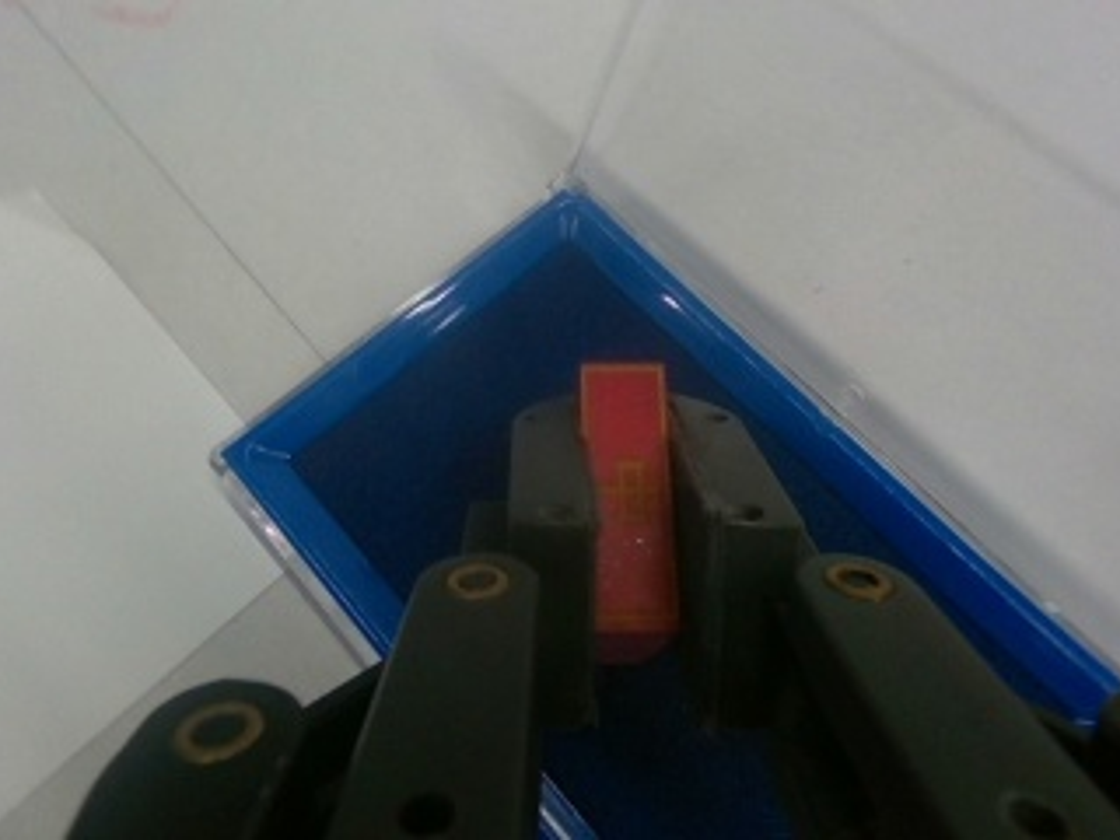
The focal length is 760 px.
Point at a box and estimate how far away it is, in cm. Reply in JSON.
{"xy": [390, 460], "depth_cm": 13.0}
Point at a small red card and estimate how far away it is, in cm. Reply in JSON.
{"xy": [635, 509], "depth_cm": 9.2}
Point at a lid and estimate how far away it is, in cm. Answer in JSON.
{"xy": [792, 159], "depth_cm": 17.1}
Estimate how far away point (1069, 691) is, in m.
0.12
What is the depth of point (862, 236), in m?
0.16
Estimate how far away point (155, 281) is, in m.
0.16
